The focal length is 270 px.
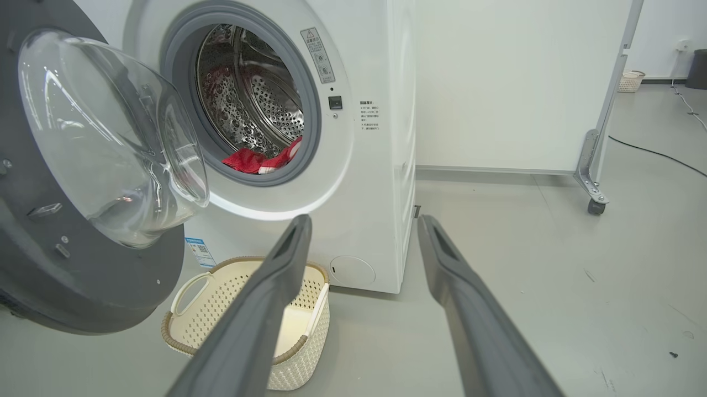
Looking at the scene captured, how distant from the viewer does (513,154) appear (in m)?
0.930

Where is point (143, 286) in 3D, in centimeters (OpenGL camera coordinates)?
(-24.6, -10.7, -31.4)

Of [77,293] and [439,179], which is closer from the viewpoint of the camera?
[77,293]

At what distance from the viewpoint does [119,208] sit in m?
0.283

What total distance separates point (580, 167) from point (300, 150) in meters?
0.928

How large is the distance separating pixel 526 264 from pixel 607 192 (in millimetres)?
517

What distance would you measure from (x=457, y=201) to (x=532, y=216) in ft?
0.744

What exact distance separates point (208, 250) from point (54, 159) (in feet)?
1.716

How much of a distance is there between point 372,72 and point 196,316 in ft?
1.797

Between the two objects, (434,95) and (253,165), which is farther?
(434,95)

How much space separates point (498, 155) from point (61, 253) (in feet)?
3.495

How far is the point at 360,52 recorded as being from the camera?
364mm

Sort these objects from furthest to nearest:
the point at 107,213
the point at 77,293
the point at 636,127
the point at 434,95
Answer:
the point at 636,127 → the point at 434,95 → the point at 107,213 → the point at 77,293

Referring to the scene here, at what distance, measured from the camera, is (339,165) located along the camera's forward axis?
1.577ft

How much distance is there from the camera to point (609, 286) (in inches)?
23.22

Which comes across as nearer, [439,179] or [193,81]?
[193,81]

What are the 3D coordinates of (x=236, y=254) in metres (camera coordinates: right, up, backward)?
(-0.291, -0.145, -0.680)

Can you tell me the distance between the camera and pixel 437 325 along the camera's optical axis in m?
0.560

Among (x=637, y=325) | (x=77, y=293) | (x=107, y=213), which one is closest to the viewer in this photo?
(x=77, y=293)

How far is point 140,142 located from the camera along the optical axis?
0.301 metres

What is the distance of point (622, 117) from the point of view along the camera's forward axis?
4.817ft

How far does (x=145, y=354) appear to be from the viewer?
1.871ft

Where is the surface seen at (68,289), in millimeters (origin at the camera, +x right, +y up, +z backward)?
(-231, -76, -211)
